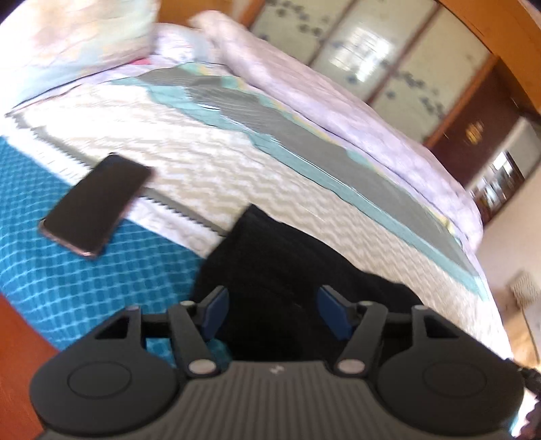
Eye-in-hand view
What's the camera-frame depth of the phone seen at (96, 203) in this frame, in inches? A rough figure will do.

The z-distance from the camera to the phone seen at (96, 203) is 8 inches.

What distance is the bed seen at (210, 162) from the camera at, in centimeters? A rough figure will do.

The depth of the bed seen at (210, 162) is 38 centimeters.

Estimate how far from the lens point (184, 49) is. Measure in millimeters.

In camera coordinates, point (184, 49) has a depth of 657 millimeters.

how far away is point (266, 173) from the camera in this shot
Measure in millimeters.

Seen from the camera, point (266, 173) lies at a depth of 445 millimeters.

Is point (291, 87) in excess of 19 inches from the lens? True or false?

true

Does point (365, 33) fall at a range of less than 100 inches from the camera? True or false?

true

